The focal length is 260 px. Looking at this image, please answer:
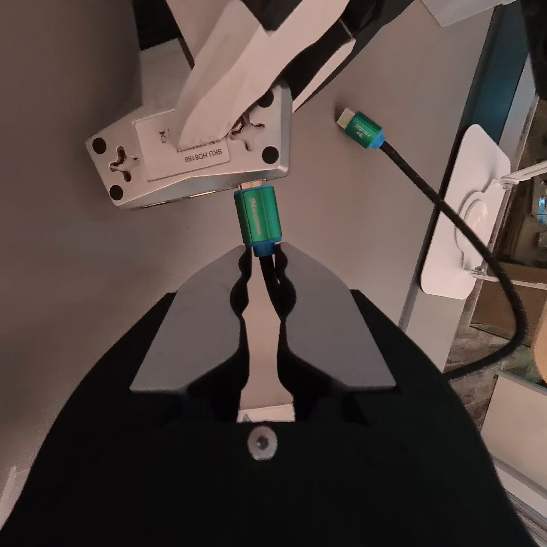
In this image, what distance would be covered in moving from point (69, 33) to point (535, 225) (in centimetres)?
321.8

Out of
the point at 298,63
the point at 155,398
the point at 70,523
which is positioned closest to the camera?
the point at 70,523

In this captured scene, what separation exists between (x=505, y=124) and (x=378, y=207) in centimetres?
28.8

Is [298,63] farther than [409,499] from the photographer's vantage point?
Yes

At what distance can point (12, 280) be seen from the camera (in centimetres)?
13.4

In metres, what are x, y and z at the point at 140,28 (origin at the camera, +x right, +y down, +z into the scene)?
(-0.057, -0.105, 0.105)

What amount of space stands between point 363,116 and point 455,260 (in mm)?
278

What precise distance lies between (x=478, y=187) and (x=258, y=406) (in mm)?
408

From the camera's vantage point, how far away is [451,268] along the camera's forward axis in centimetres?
38.1

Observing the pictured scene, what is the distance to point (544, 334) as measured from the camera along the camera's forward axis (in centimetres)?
24.5

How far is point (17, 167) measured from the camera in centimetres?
12.4

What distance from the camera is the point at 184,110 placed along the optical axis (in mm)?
94

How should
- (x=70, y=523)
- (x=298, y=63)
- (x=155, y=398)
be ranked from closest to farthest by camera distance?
(x=70, y=523) → (x=155, y=398) → (x=298, y=63)

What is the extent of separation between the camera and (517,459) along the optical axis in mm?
2947

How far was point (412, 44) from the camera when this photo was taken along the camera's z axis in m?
0.243

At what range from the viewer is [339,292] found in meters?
0.096

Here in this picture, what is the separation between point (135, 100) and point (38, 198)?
0.248ft

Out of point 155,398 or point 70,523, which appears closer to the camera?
point 70,523

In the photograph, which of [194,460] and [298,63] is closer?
[194,460]

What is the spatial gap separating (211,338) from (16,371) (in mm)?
148

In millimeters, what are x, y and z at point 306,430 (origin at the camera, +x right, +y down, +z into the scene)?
(6, 31, 54)

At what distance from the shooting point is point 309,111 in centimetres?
20.2

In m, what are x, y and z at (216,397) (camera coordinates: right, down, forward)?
(-0.016, 0.034, 0.072)
